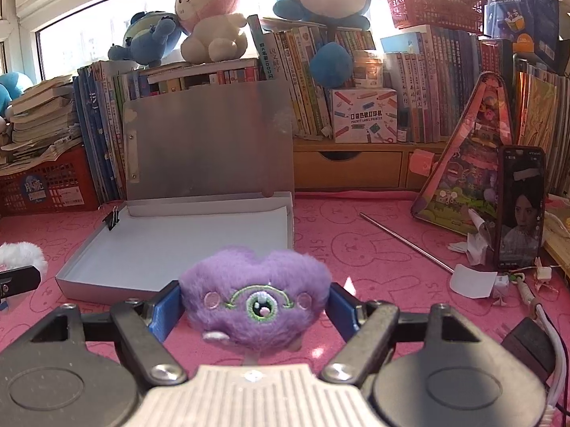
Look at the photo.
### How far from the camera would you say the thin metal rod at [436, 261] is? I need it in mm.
334 mm.

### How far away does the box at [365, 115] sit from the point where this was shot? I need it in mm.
476 mm.

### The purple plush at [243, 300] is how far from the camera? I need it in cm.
11.5 cm.

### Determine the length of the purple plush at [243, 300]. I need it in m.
0.060 m.

